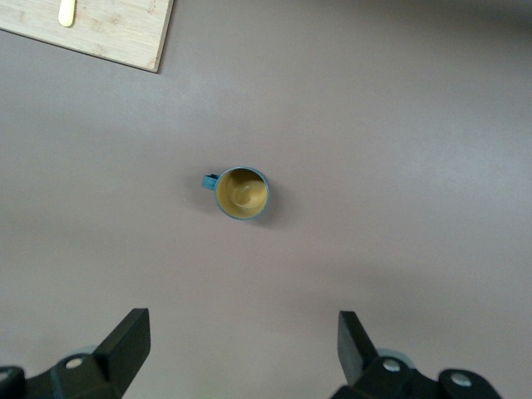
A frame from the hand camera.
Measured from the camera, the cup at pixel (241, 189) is 58.4 centimetres away.
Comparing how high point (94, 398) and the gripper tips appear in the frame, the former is lower.
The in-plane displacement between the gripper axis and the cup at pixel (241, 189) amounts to 3.3 centimetres left and 3.2 centimetres up.
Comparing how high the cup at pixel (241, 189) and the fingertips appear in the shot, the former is higher.
